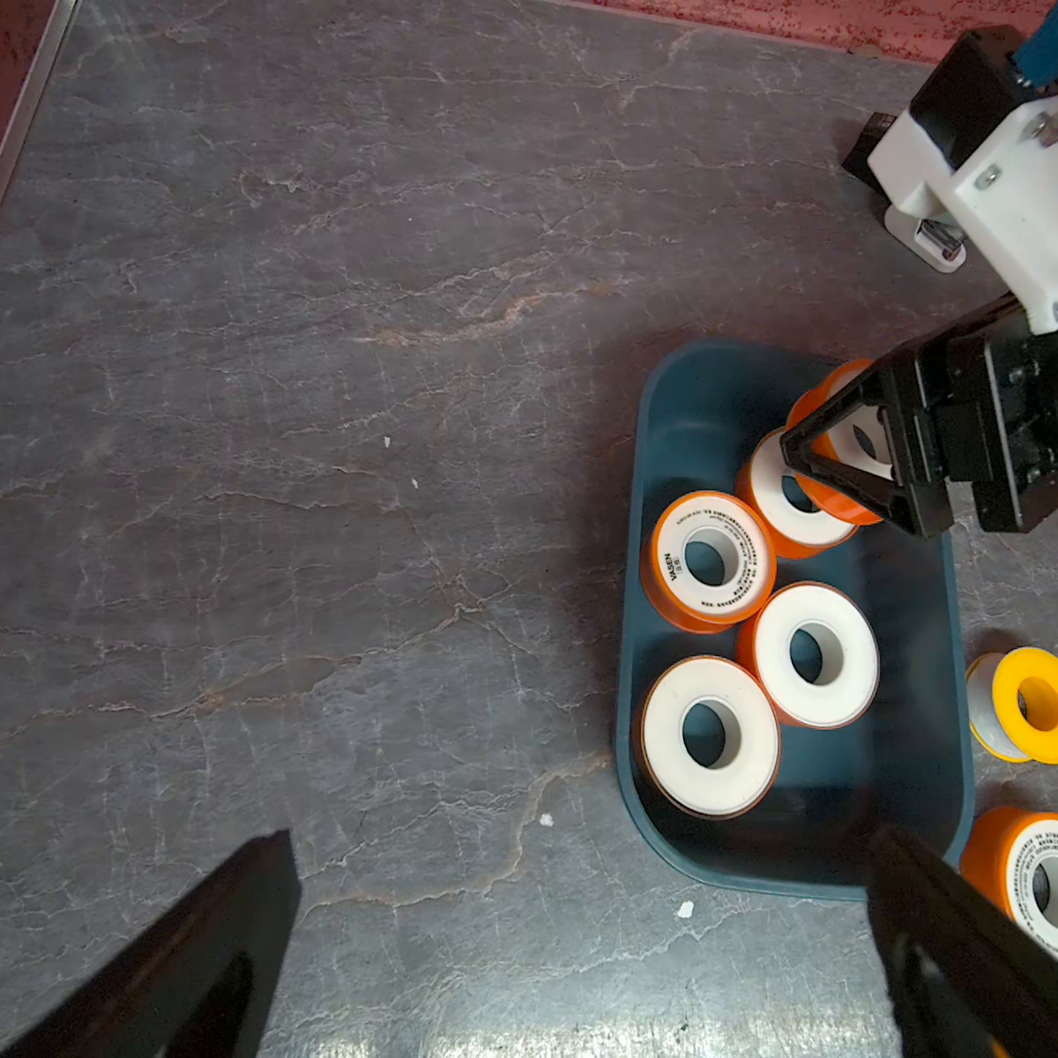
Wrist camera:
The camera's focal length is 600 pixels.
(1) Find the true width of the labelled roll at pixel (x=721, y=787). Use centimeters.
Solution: 6.9cm.
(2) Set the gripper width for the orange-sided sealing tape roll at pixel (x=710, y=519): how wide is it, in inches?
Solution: 3.0in.
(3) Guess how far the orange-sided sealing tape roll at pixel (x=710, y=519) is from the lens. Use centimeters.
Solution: 33.0cm.
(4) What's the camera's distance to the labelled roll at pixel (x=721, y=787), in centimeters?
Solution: 28.4cm.
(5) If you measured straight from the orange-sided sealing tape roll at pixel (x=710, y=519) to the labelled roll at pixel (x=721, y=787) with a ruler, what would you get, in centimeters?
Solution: 12.9cm.
